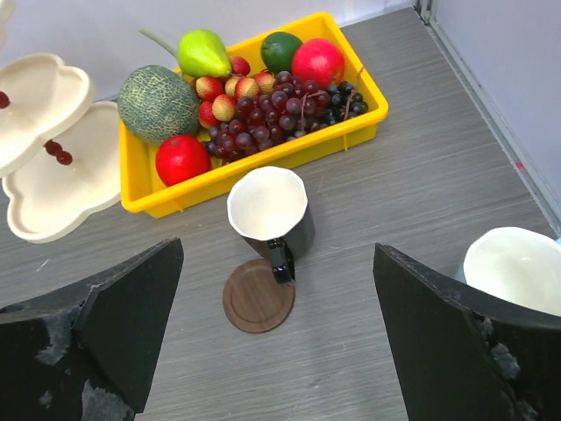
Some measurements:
Compare the depth of the surface at x=436, y=318 and the surface at x=90, y=227. Which is farther?
Answer:
the surface at x=90, y=227
Give an estimate of the distance between the surface at x=244, y=88 and the surface at x=86, y=267. Answer in centimetres.
Answer:
34.3 cm
how far away is the surface at x=90, y=227 from the surface at x=354, y=121
Answer in centimetres.
Answer:
42.1 cm
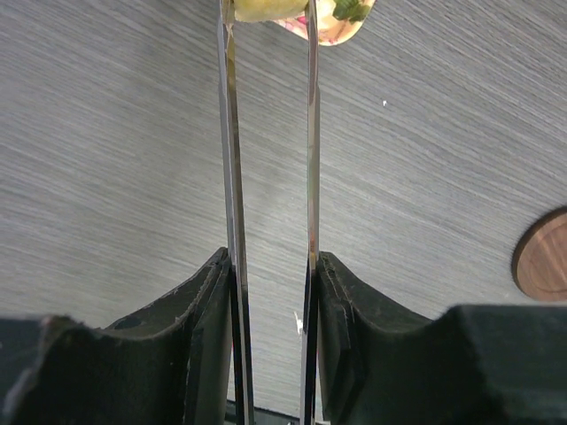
Compare the depth of the surface at x=174, y=212 and the surface at x=463, y=385. Which is farther?
Answer:
the surface at x=174, y=212
Give an estimate of the distance between the surface at x=463, y=385 and the surface at x=306, y=87. Answer in centimetres.
Answer:
21.8 cm
how far away is the surface at x=530, y=242 from the surface at x=174, y=212
Answer in centimetres.
Answer:
28.4 cm
